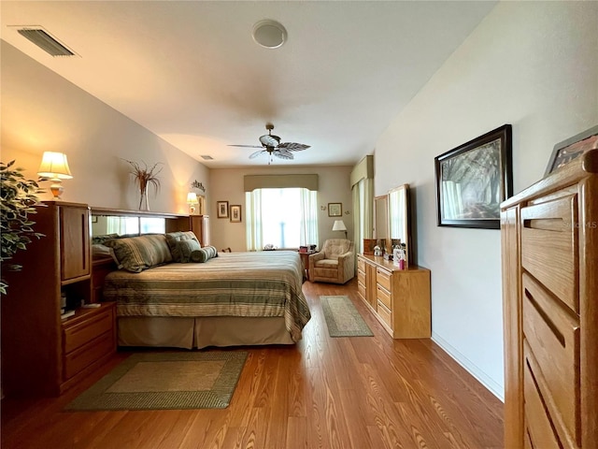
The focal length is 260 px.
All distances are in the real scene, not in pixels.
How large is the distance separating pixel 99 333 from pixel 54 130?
192 centimetres

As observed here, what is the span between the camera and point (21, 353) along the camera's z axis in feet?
6.29

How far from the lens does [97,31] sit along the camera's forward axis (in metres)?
1.89

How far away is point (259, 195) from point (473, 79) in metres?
5.07

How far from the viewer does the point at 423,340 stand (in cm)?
270

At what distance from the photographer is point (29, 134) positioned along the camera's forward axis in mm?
2162

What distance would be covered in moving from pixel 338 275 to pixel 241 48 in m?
4.20

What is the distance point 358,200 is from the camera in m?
5.82

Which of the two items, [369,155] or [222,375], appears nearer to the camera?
[222,375]

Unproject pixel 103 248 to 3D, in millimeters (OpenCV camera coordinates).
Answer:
(-2088, 254, 2721)

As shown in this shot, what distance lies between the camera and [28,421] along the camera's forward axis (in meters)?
1.66

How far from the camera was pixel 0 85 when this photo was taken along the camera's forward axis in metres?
1.96

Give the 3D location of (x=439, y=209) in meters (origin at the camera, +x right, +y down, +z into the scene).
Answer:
(1.37, -0.15, 2.48)

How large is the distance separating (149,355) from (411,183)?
342 cm

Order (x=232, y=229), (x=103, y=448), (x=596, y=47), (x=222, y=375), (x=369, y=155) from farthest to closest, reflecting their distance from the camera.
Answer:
(x=232, y=229) > (x=369, y=155) > (x=222, y=375) > (x=103, y=448) > (x=596, y=47)

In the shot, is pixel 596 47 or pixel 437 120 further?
pixel 437 120

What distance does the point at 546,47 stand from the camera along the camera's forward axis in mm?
1412

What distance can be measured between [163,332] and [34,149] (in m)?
2.01

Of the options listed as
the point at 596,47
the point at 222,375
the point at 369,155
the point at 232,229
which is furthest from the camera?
the point at 232,229

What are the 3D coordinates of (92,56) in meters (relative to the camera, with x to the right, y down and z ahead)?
(-1.75, -1.42, 2.16)

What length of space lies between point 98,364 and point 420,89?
419 cm

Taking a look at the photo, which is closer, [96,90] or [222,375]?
[222,375]

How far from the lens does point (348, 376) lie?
6.86 ft
